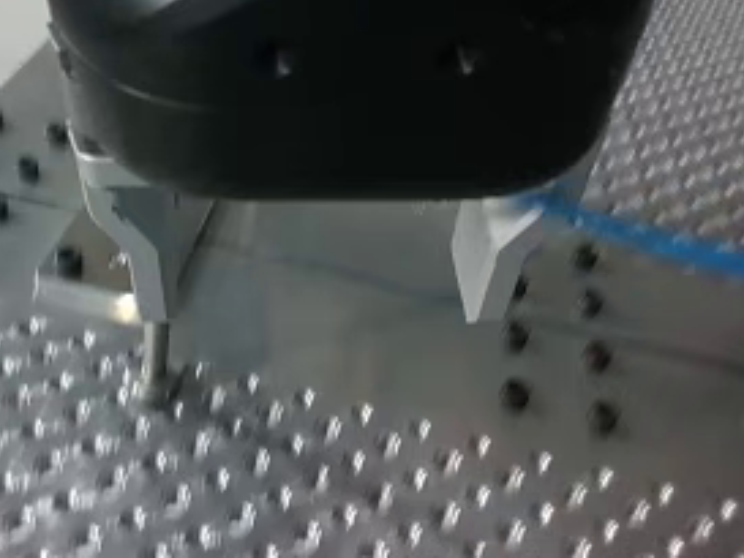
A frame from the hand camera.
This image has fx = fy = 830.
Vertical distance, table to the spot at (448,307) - 0.0cm
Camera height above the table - 22.2cm
